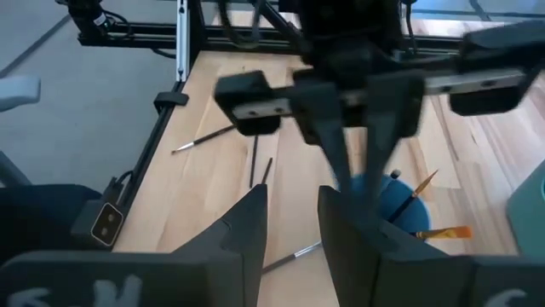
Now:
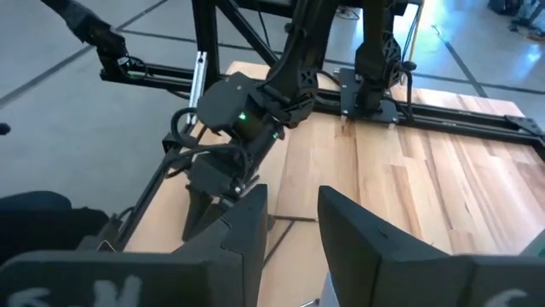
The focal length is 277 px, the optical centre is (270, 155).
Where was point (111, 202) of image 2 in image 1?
[119, 174]
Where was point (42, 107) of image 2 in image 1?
[32, 86]
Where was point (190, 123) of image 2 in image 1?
[180, 80]
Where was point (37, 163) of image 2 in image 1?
[39, 143]
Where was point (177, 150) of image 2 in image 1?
[170, 109]
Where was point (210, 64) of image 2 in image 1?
[193, 14]
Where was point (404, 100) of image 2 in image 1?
[406, 33]
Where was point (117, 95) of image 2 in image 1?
[106, 66]
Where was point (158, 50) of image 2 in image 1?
[141, 13]
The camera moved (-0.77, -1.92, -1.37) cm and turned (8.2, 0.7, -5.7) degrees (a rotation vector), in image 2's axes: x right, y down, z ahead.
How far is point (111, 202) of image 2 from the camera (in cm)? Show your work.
Match in image 1: (119, 174)
Lens distortion: small
Without the rotation = (119, 174) rotated by (-8.2, -0.7, 5.7) degrees = (109, 199)
Shift in y = 199 − 202 = -3 px, too small to triangulate
Depth by eye ≈ 136.1 cm
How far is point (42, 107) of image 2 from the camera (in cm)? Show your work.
Match in image 1: (32, 86)
Lens distortion: small
Without the rotation = (32, 86) rotated by (-8.2, -0.7, 5.7) degrees = (39, 104)
Shift in x = 39 − 42 = -3 px, too small to triangulate
Depth by eye ≈ 184.8 cm
